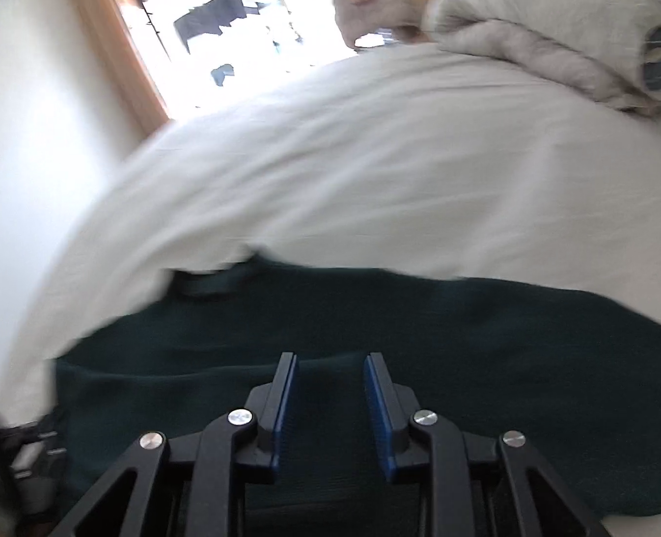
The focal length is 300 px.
Would you say point 80,364 is behind point 275,69, depth-wise, from the camera's view?
a: No b: Yes
=> a
I'd like the distance from the camera to point 521,64.
a: 31.0 inches b: 21.2 inches c: 9.9 inches d: 14.5 inches
=> b
Estimate the true distance between point 181,474 and point 275,69.
a: 98.1 inches b: 64.2 inches
=> a
For this image, is the camera closer to point 310,473 or not, when compared with point 518,147?
a: Yes b: No
=> a
How far does point 181,474 lie from the point of view of this shot?
a: 5.7 inches b: 3.7 inches c: 8.8 inches d: 2.4 inches
=> d
Estimate depth: point 305,203.
a: 11.7 inches b: 6.4 inches
=> a
Roughly how far is point 518,147 from point 305,203 in the actual scene?
a: 4.7 inches b: 22.4 inches c: 10.2 inches
=> c
